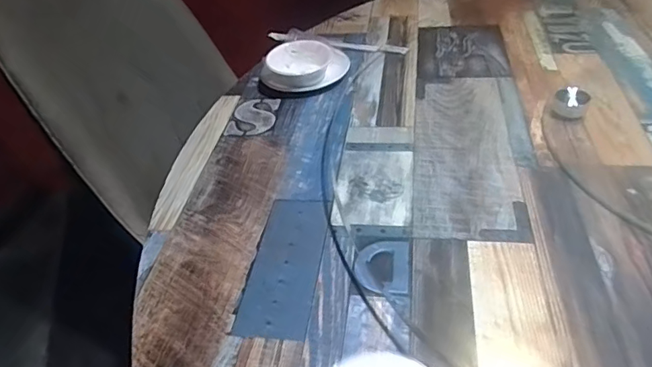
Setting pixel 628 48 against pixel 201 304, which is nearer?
pixel 201 304

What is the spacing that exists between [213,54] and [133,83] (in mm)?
209

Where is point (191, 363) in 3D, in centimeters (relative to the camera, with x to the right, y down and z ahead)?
(-13.3, 17.7, 47.9)

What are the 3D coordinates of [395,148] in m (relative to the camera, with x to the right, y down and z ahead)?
(0.100, -0.050, 0.696)

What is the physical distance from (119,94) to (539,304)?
0.880m

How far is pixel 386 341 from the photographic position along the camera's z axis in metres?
0.468

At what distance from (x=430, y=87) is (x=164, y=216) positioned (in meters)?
0.469

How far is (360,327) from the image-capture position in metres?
0.486

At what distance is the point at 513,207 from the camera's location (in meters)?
0.583

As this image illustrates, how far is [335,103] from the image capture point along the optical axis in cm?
81.0

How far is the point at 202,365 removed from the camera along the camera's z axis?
0.475 m

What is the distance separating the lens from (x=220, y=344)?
490mm

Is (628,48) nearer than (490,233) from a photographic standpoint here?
No

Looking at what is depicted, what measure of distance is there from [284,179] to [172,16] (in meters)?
0.614

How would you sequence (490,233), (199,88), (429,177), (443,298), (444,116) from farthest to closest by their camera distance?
1. (199,88)
2. (444,116)
3. (429,177)
4. (490,233)
5. (443,298)

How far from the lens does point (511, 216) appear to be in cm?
57.3

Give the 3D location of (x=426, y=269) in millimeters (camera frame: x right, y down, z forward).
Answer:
(109, 93, 526)

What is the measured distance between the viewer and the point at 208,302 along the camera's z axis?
53.1cm

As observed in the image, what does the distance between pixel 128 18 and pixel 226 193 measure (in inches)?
21.62

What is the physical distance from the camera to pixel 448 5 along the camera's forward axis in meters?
1.055

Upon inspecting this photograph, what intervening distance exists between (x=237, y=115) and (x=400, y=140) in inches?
11.29

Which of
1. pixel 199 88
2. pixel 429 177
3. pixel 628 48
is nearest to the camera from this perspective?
pixel 429 177

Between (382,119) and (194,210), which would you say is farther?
(382,119)
